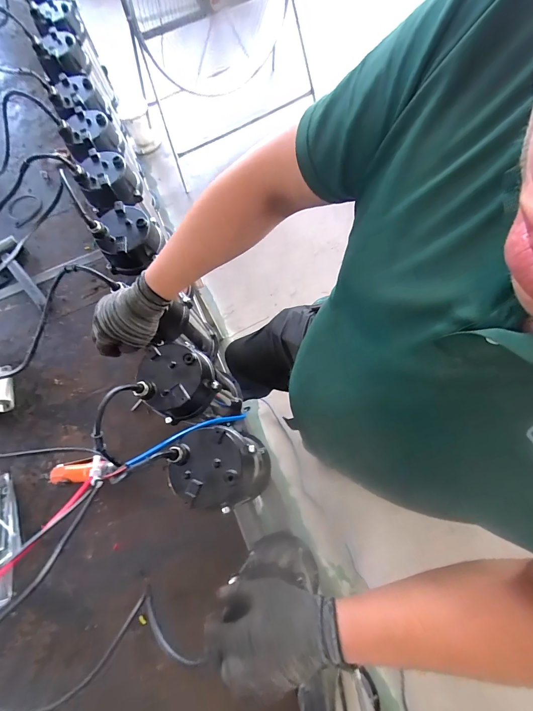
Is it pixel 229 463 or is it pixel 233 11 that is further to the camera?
pixel 233 11

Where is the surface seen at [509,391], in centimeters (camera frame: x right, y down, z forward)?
(16.3, 2.4, 22.0)

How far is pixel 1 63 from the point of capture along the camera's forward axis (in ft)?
4.381

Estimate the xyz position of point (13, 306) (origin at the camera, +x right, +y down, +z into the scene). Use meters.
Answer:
(-0.694, -0.135, 0.901)

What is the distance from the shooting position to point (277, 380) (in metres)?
0.830

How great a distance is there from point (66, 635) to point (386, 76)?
3.146 feet

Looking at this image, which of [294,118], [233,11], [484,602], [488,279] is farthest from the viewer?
[294,118]

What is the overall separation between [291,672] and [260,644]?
0.149ft

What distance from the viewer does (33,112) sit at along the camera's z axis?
44.69 inches

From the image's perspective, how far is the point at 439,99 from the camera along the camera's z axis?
227 mm

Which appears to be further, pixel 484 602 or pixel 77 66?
pixel 77 66

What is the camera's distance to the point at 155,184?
2.124 metres

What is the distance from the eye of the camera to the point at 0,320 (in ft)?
2.899

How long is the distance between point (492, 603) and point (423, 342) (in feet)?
0.935

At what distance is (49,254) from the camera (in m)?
0.980

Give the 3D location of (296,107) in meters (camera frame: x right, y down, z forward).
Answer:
(0.184, -1.503, 1.989)

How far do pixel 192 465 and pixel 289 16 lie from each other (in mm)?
2651

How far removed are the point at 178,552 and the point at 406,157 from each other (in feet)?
2.524

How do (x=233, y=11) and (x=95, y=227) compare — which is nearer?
(x=95, y=227)

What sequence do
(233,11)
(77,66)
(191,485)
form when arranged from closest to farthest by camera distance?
1. (191,485)
2. (77,66)
3. (233,11)

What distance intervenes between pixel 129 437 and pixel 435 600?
0.648m

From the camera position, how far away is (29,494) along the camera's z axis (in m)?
0.726

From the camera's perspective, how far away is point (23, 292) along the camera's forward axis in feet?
2.982
